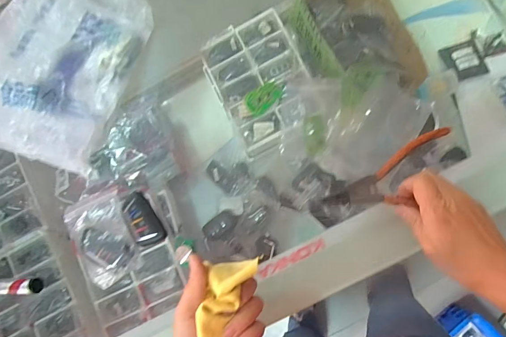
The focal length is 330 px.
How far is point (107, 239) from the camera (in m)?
0.39
